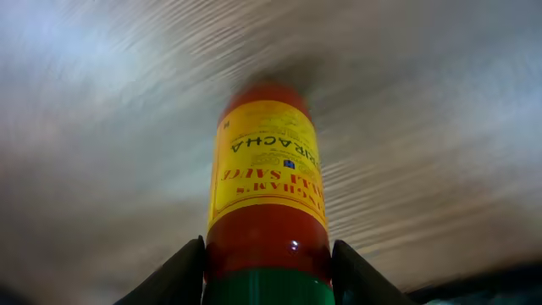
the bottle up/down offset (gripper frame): up: 0.9 centimetres
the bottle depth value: 8.6 centimetres
